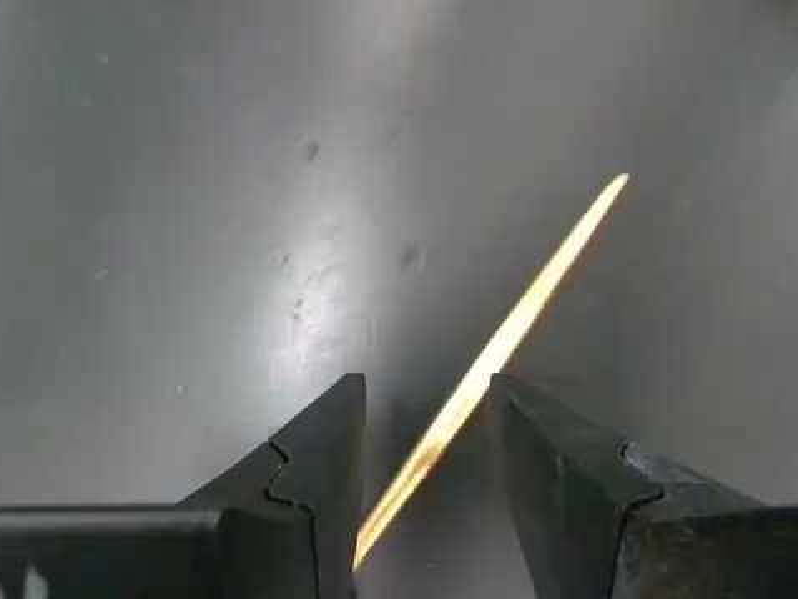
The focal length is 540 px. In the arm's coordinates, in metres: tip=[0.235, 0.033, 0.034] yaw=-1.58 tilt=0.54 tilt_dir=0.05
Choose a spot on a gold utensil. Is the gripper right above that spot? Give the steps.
Gold utensil: pixel (497, 360)
Going straight down, the gripper lands at: (421, 401)
Gap right in the picture ≈ 0.022 m
Gap up in the picture ≈ 0.011 m
Picture right, in the arm's axes = (cos(yaw), sin(yaw)) = (cos(-1.58), sin(-1.58)) = (-0.009, -1.000)
Picture up, in the arm's axes = (-sin(yaw), cos(yaw)) = (1.000, -0.009)
Move = gap right × picture right + gap up × picture up = 0.022 × (-0.009, -1.000) + 0.011 × (1.000, -0.009) = (0.011, -0.022) m
Goal = tip + move = (0.235, 0.033) + (0.011, -0.022) = (0.246, 0.011) m
Distance to move = √(0.011² + (-0.022)²) = 0.025 m
Lined up (within 0.02 m)? 0.025 ≥ 0.02, so no
